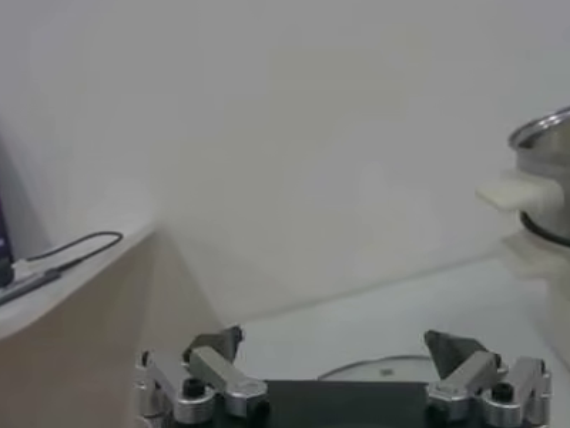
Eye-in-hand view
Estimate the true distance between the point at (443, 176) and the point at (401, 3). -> about 24.6 cm
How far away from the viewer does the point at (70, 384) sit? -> about 83.6 cm
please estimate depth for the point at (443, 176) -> about 67.4 cm
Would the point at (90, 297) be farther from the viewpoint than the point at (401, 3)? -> yes
